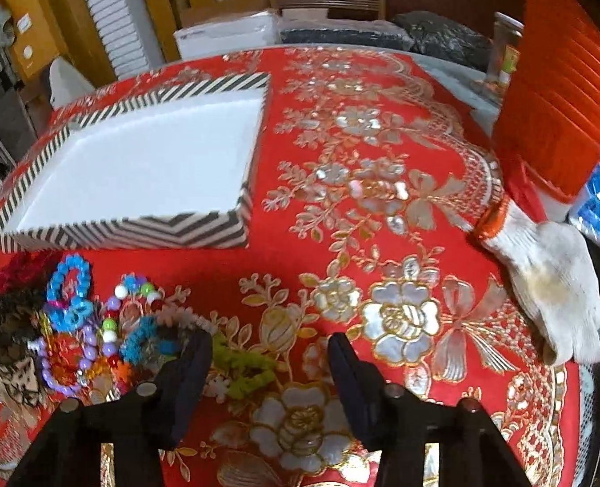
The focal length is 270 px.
> What is the distance between the red floral tablecloth seen at (390, 185) and the empty striped box seen at (137, 230), measured point to point? (in inches) Round it.
7 inches.
> How far is the empty striped box seen at (137, 230) from where the picture was taken? (in inches) Round it.
6 inches.
> What's the depth of the red floral tablecloth seen at (390, 185) in this frame? (in inches) Round it.
8 inches.
> Measure the spot at pixel (306, 169) to the spot at pixel (262, 270), straight line. (in inches) Round it.
4 inches.
> Which sits in front relative to the camera, the spot at pixel (289, 288) or the spot at pixel (422, 174)?
The spot at pixel (289, 288).
